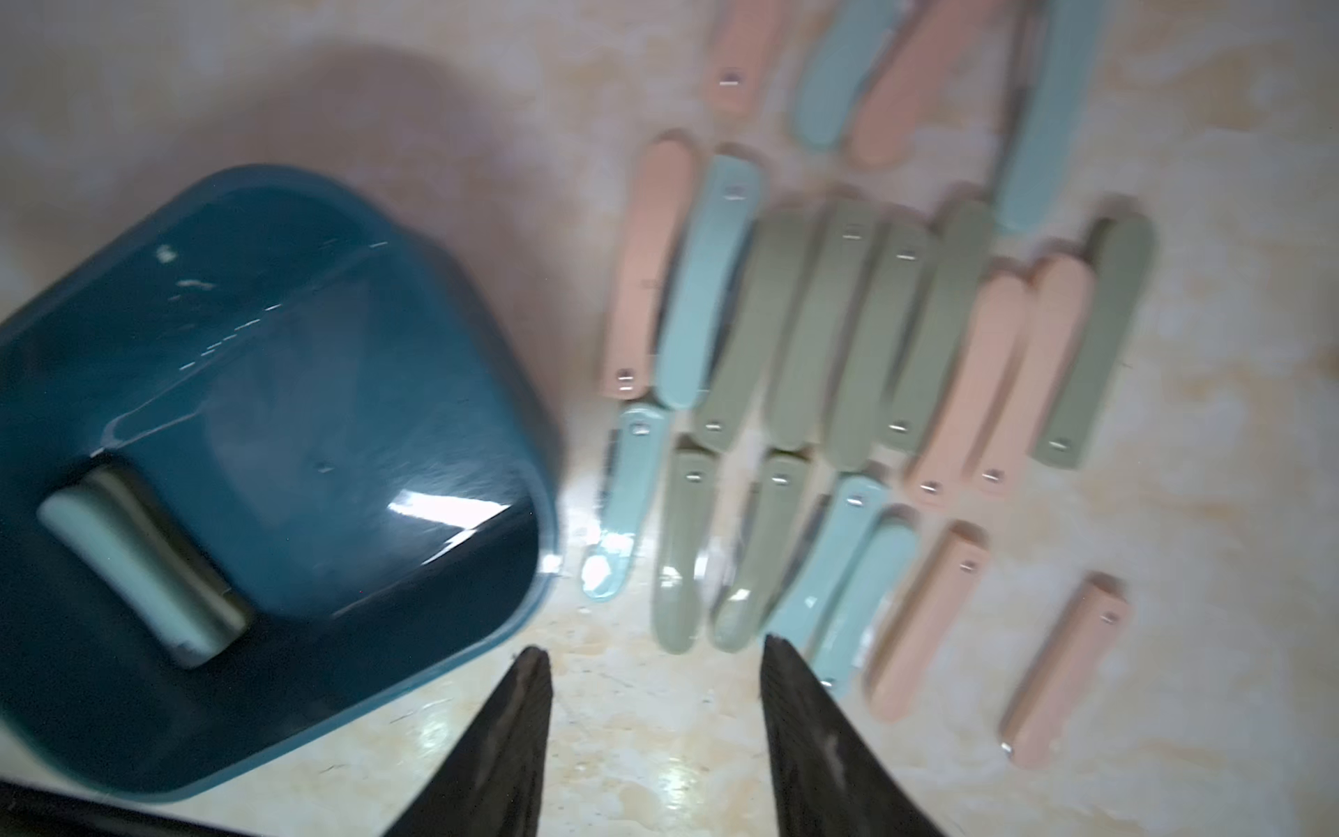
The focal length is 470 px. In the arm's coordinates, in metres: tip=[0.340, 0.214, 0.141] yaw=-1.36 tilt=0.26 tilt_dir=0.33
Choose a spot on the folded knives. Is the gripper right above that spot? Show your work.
Folded knives: at (833, 340)
Where the gripper would land: (670, 473)
Offset right in the picture ≈ 0.069 m
Offset up in the picture ≈ 0.058 m
Picture right, in the arm's axes = (cos(yaw), sin(yaw)) = (cos(-1.36), sin(-1.36)) = (0.209, -0.978)
Picture up, in the arm's axes = (-sin(yaw), cos(yaw)) = (0.978, 0.209)
Move = offset right × picture right + offset up × picture up = 0.069 × (0.209, -0.978) + 0.058 × (0.978, 0.209) = (0.071, -0.055) m
Target = tip + move = (0.340, 0.214) + (0.071, -0.055) = (0.411, 0.159) m
Distance to move = √(0.071² + (-0.055)²) = 0.090 m
Lined up (within 0.02 m)? 0.090 ≥ 0.02, so no
